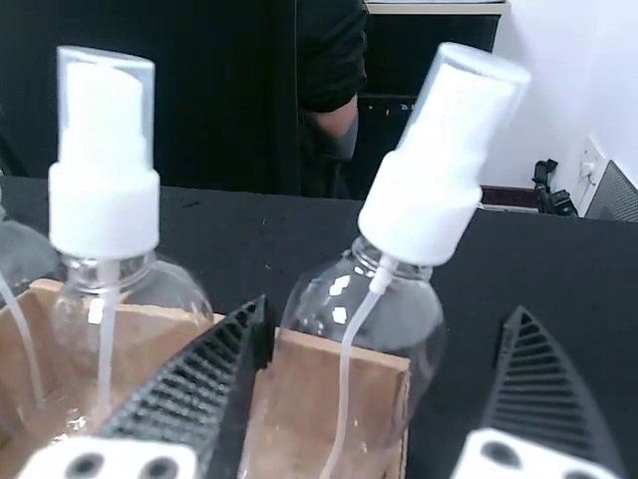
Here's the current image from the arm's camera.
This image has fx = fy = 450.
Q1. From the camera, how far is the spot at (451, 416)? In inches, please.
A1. Somewhere near 7.2 inches.

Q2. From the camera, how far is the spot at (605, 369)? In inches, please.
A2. Somewhere near 7.7 inches.

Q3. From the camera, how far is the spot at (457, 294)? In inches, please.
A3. Somewhere near 9.3 inches.

